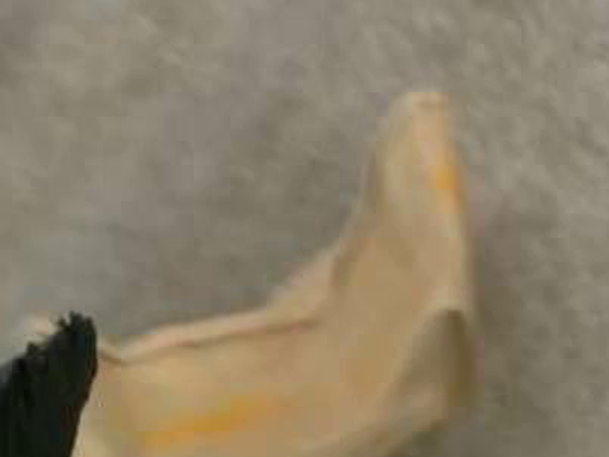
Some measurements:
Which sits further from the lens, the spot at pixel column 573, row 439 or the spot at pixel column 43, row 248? The spot at pixel column 43, row 248 is more distant.
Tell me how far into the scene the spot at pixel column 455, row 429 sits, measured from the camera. Roughly 0.29 m from the viewpoint.
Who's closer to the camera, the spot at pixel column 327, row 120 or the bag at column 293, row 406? The bag at column 293, row 406 is in front.
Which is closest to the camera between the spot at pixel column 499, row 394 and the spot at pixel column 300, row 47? the spot at pixel column 499, row 394
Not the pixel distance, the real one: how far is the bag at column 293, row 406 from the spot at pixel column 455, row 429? roughly 0.07 m
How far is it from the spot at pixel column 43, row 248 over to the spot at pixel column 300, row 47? ~0.15 m
